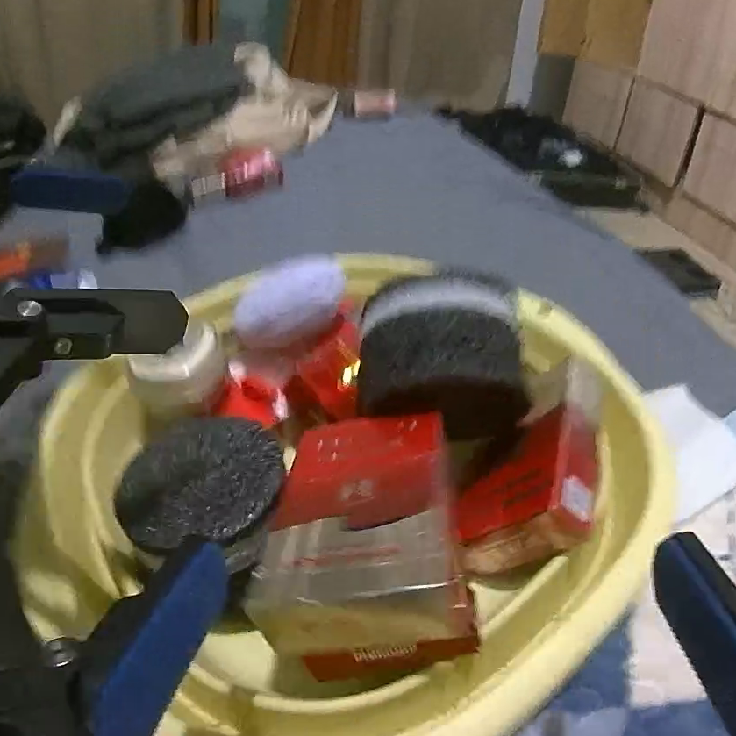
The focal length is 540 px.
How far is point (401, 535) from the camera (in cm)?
14.6
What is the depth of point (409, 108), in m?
0.660
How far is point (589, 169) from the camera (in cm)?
163.3
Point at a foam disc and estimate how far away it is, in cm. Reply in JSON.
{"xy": [202, 483], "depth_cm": 17.1}
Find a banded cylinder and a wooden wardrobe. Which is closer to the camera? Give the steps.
Banded cylinder: pixel (443, 356), depth ≈ 18.7 cm
Wooden wardrobe: pixel (719, 5), depth ≈ 123.5 cm
Compare the depths: 18.7 < 123.5
Closer to the camera: banded cylinder
